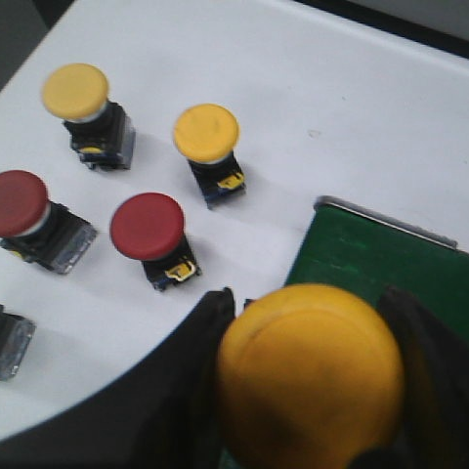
- Between saying the yellow button located at (x=75, y=90) is on the photo's right and saying it is on the photo's left, which is the mistake, the first or the second?
= the first
- Would the yellow button located at (x=75, y=90) be cut away before the middle if you cropped the photo bit by bit from its left side?
= yes
- Should a planner that only sees the left half of the picture be able to grasp the red button located at (x=20, y=197)?
= yes
